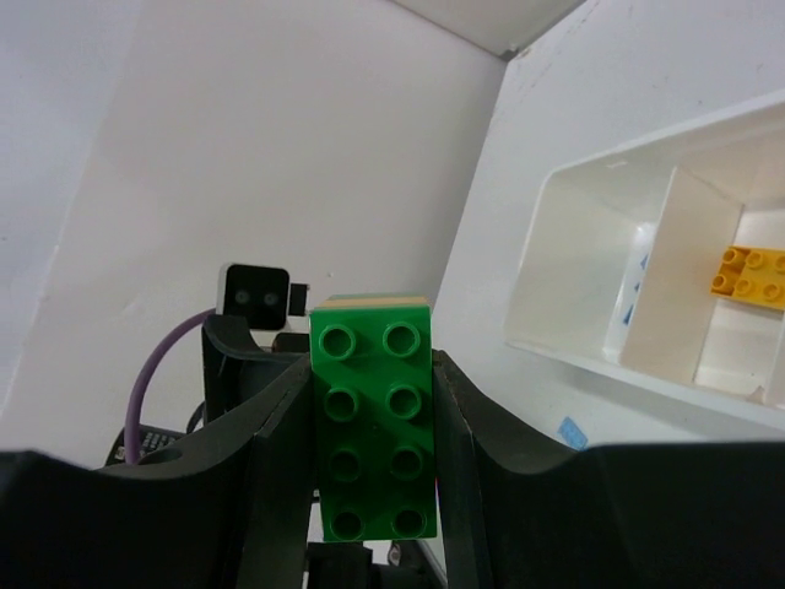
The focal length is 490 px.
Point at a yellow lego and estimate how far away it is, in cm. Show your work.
Position in the image: (751, 275)
Opposite edges: (747, 303), (753, 248)
Apparent size = sqrt((753 - 747)^2 + (303 - 248)^2) = 55 px
Physical size ≈ 3.1 cm
Depth = focal length * physical size / apparent size = 490 * 3.1 / 55 = 27.6 cm
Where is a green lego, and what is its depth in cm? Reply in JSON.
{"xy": [369, 340], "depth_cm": 12.5}
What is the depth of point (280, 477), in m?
0.09
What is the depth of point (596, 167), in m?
0.33
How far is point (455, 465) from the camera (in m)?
0.09
